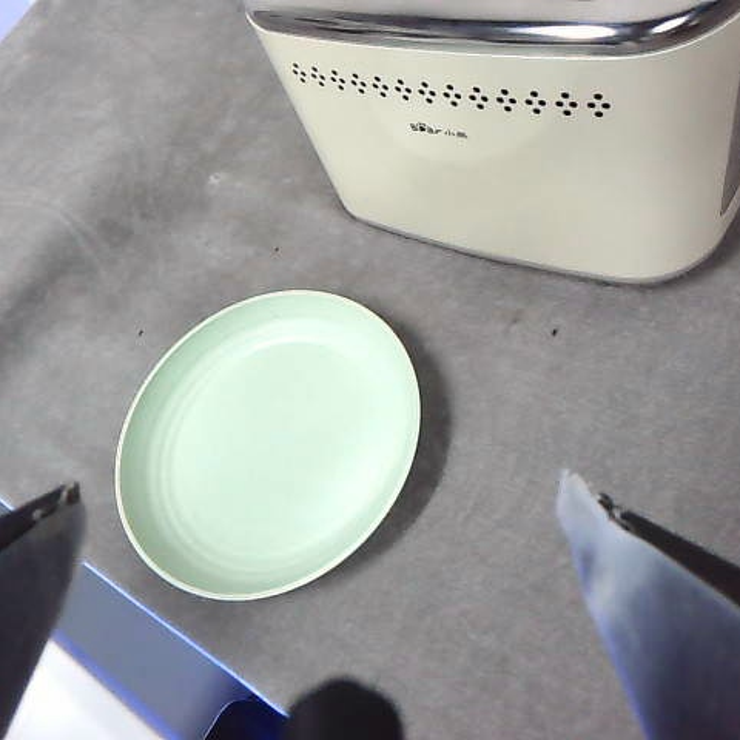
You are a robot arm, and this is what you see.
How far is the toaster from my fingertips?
24.2cm.
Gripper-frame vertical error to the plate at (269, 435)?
12.6cm down.
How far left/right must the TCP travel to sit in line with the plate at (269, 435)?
3.9cm left.
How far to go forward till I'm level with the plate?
27.8cm.
